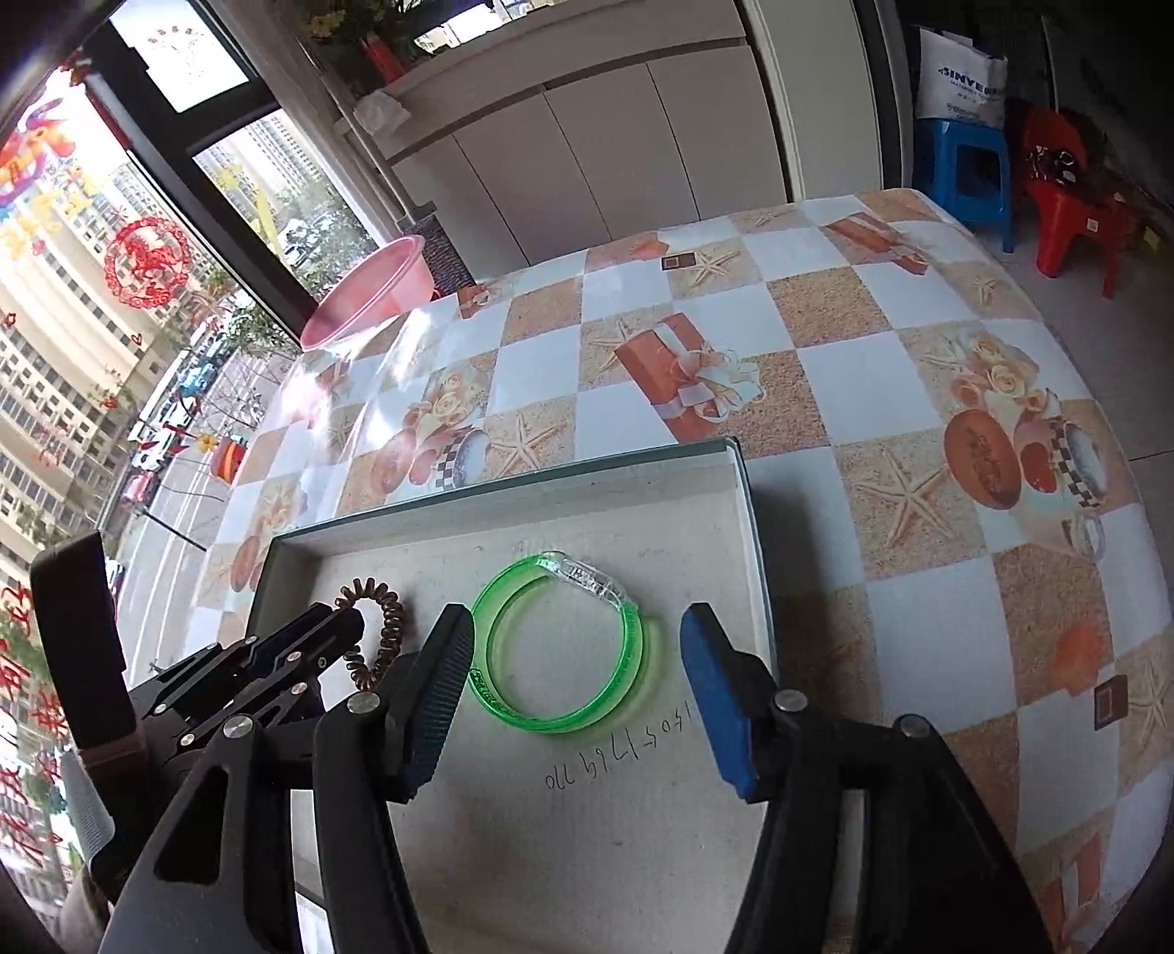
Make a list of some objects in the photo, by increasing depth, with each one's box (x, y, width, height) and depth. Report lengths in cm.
1. white shallow box: [248, 440, 528, 514], 13.4 cm
2. green bracelet: [469, 551, 174, 183], 20.1 cm
3. pink plastic basin: [300, 236, 134, 114], 79.6 cm

